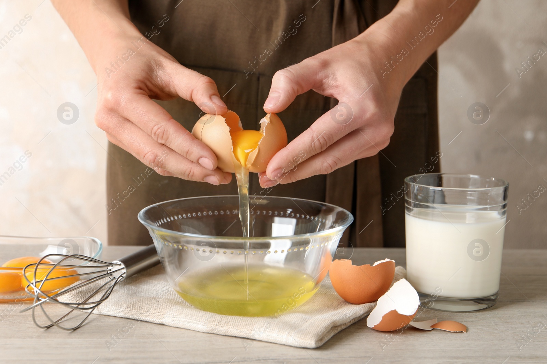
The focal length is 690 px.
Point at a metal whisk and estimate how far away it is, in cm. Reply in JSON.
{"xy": [85, 286], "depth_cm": 54.9}
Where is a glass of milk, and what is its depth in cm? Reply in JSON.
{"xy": [454, 238], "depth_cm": 51.4}
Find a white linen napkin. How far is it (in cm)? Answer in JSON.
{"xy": [278, 331], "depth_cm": 47.6}
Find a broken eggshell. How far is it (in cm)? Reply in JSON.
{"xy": [224, 140], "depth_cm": 53.2}
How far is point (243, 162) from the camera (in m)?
0.543
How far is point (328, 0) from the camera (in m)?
0.705
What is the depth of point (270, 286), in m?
0.523
